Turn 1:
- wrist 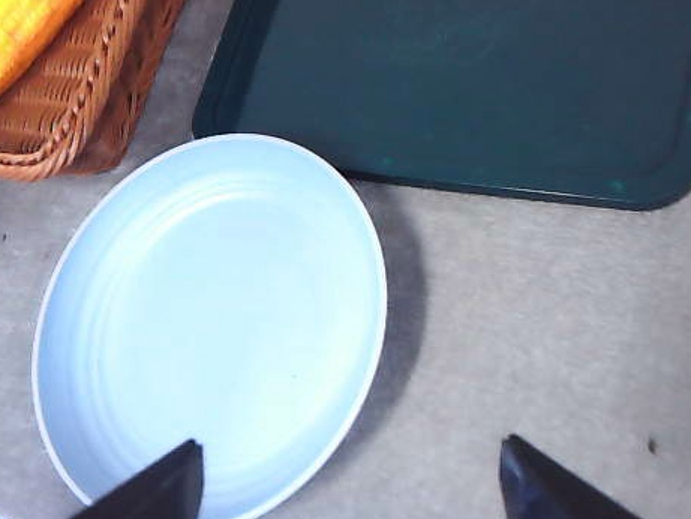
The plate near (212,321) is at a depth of 0.350 m.
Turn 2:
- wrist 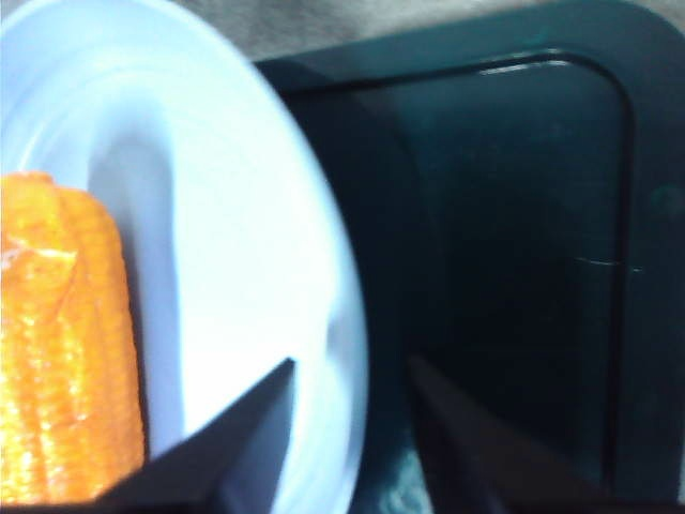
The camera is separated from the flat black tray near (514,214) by 0.112 m.
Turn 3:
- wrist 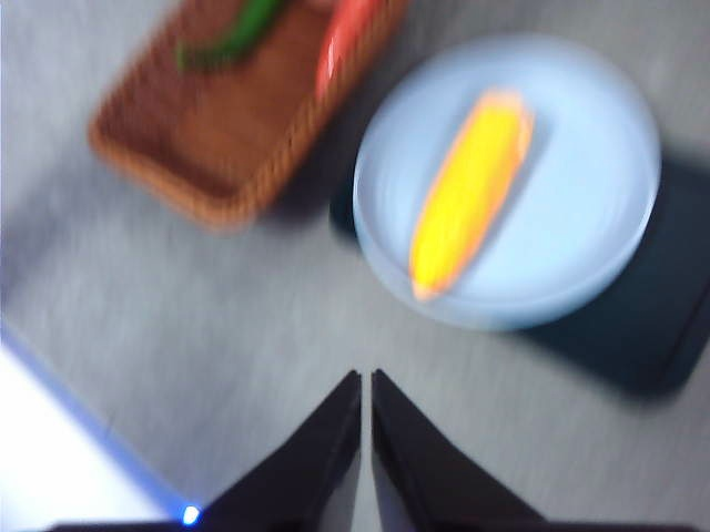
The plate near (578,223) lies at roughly 0.343 m from the camera.
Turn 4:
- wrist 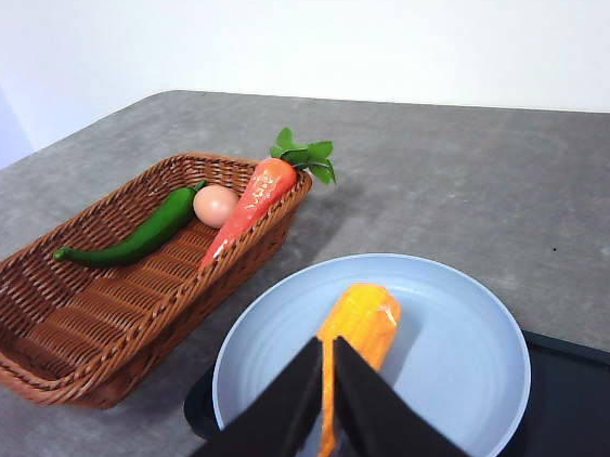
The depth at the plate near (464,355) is 0.324 m.
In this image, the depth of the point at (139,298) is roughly 0.440 m.
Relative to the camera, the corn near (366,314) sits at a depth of 0.313 m.
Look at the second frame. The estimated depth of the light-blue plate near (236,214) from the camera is 0.150 m.
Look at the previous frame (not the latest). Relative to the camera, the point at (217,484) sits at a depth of 0.353 m.
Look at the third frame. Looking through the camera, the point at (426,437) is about 0.086 m away.
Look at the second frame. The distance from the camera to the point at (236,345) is 0.156 m.
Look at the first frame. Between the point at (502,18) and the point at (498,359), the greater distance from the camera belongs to the point at (502,18).
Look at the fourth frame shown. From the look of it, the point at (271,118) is 0.798 m from the camera.
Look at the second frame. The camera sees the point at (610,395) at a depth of 0.105 m.
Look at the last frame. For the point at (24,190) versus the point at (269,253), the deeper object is the point at (24,190).
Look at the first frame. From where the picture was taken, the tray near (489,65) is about 0.335 m away.
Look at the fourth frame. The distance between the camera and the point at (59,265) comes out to 0.447 m.
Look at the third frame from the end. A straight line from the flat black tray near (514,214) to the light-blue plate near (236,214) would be 0.083 m long.
